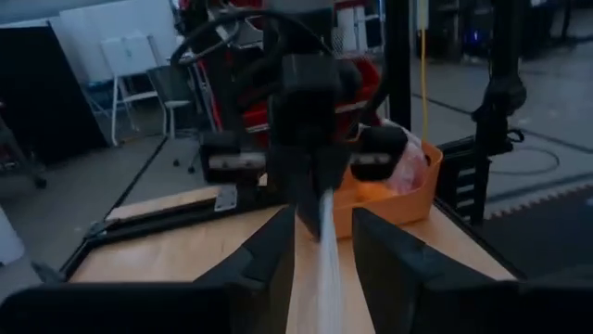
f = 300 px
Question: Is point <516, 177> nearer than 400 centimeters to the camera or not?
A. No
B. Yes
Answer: B. Yes

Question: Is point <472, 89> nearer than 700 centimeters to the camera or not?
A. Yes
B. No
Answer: A. Yes

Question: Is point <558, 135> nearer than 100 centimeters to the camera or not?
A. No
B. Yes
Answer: A. No

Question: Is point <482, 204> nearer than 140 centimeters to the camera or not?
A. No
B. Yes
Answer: B. Yes

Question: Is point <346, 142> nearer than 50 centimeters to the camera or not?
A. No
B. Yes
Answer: B. Yes

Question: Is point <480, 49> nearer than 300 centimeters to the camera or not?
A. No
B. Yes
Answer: A. No

